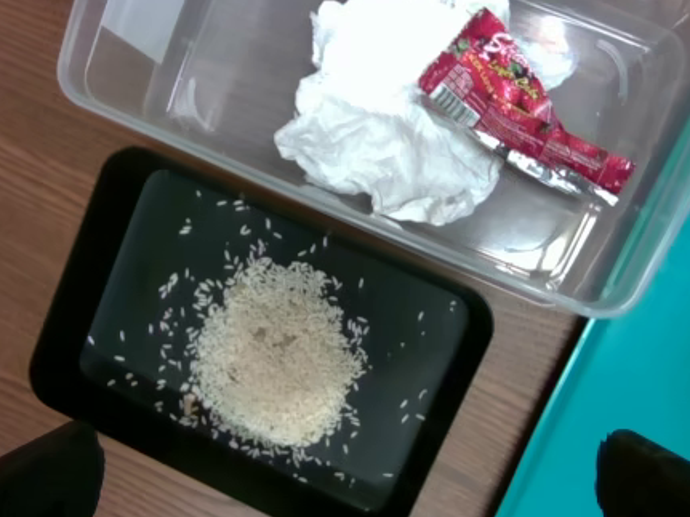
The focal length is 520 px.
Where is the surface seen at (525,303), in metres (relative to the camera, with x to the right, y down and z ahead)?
(0.121, 0.030, 0.347)

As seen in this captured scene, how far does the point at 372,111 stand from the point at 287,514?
0.921 ft

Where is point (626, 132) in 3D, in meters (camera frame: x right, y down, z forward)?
(0.181, -0.081, 0.331)

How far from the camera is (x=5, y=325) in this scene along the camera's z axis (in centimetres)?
40.1

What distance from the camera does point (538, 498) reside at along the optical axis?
1.140ft

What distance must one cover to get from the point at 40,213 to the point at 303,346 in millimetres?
223

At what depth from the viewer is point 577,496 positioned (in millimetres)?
344

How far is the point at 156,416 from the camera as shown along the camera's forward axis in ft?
1.255

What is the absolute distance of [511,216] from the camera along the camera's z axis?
342 mm

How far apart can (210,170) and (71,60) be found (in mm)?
116

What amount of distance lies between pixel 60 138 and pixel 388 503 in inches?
14.08

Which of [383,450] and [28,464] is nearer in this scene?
[28,464]

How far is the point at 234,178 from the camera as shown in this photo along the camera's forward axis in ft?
1.209

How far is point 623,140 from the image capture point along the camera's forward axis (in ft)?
1.087

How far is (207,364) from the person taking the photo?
0.375 metres

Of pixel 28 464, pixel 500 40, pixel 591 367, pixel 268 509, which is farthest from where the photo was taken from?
pixel 268 509

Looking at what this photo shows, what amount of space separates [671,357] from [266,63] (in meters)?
0.335

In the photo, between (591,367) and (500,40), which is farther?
(591,367)

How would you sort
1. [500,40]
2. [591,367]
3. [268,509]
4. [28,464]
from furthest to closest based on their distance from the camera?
[268,509] → [591,367] → [500,40] → [28,464]

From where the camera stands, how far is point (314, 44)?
335 millimetres

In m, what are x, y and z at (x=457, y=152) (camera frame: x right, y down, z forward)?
(0.070, -0.066, 0.327)

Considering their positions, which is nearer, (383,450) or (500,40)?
(500,40)

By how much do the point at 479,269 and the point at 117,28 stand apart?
0.249m
